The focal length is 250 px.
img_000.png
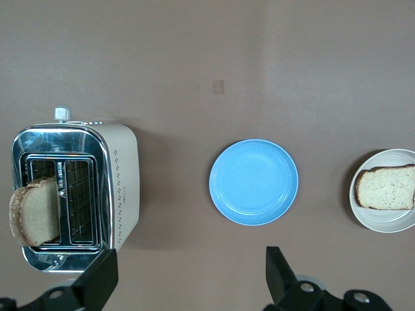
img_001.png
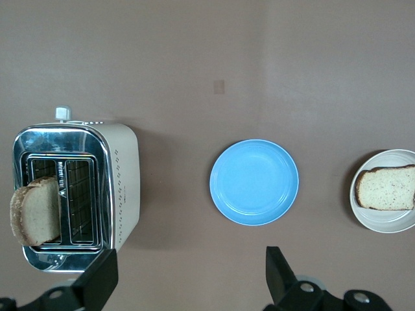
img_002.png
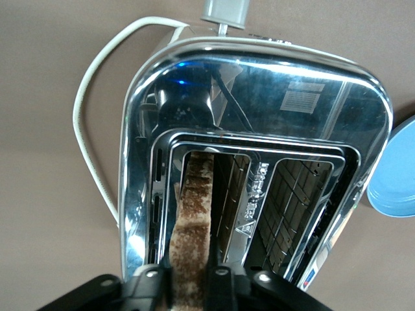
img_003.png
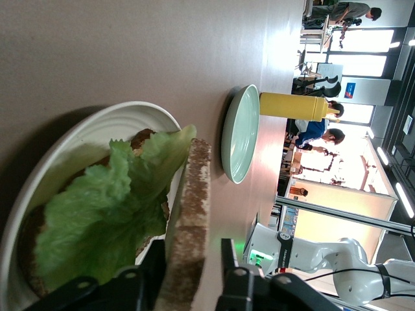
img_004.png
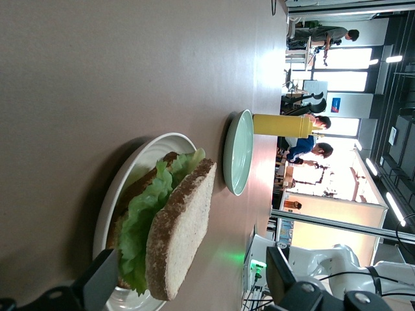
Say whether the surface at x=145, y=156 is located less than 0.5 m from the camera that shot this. Yes
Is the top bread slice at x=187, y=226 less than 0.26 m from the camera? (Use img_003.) Yes
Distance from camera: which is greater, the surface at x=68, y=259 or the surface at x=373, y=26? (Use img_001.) The surface at x=373, y=26
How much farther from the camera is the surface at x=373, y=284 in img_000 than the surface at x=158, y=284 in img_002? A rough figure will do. 0.52 m
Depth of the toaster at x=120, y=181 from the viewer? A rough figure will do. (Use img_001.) 0.43 m
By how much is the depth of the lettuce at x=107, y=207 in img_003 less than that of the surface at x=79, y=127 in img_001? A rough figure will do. 0.22 m
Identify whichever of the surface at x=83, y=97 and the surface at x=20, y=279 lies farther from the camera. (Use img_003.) The surface at x=83, y=97
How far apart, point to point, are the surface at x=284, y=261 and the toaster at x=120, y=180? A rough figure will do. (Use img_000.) 0.36 m
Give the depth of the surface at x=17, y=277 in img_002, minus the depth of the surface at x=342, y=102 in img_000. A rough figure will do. -0.15 m
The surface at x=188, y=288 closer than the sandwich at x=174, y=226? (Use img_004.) No
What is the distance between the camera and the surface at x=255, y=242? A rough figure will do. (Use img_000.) 0.60 m
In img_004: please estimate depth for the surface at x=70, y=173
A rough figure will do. 0.19 m
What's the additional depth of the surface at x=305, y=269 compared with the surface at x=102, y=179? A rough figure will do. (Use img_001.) 0.22 m
